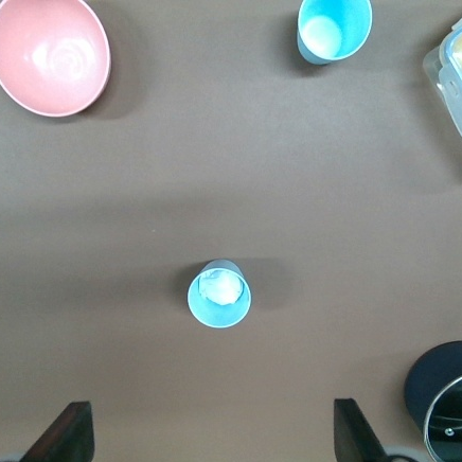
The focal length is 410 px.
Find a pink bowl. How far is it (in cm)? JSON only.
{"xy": [47, 45], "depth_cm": 49.1}
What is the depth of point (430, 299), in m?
0.59
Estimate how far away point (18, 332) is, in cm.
60.2
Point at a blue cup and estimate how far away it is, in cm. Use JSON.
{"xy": [219, 294], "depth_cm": 56.1}
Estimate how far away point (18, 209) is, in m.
0.56
